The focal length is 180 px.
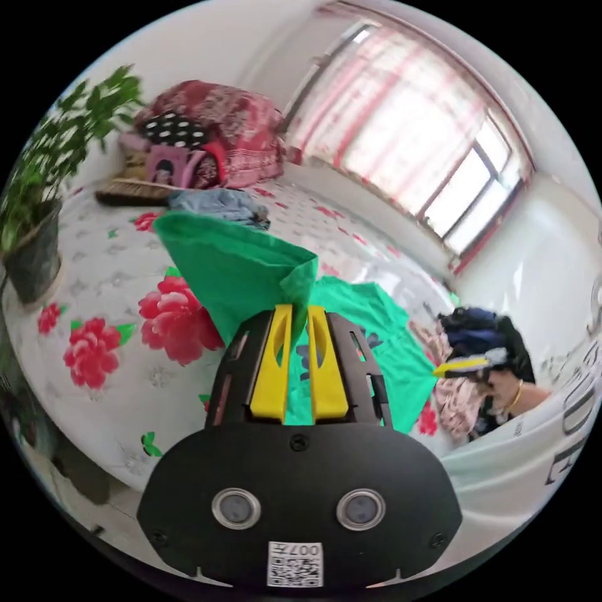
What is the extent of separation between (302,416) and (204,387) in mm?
180

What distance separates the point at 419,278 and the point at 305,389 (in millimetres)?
1692

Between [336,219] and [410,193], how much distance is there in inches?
50.07

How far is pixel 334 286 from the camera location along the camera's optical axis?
2.055 ft

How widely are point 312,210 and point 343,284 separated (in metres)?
0.906

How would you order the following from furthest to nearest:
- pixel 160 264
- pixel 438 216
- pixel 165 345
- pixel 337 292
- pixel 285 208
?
1. pixel 438 216
2. pixel 285 208
3. pixel 337 292
4. pixel 160 264
5. pixel 165 345

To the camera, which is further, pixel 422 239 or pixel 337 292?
pixel 422 239

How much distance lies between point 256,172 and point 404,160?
5.480ft

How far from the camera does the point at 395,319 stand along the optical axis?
2.106ft

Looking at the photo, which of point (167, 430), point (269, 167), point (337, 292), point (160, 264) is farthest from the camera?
point (269, 167)

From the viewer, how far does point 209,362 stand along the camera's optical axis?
11.34 inches

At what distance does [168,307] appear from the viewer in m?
0.311

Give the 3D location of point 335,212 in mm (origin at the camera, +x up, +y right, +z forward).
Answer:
(891, 309, 1555)

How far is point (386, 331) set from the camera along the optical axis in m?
0.584

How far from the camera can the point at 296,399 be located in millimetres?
298

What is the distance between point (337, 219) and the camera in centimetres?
141.1

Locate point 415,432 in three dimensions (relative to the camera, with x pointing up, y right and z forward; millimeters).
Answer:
(-356, 314, 354)

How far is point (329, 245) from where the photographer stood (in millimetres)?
921

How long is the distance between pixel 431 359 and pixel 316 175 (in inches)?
74.94

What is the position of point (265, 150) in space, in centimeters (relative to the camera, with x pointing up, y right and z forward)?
(125.8, -30.6, 108.4)

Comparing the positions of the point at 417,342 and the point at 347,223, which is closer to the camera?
the point at 417,342

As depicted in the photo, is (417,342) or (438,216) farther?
(438,216)

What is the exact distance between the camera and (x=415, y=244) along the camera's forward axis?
2.003 m
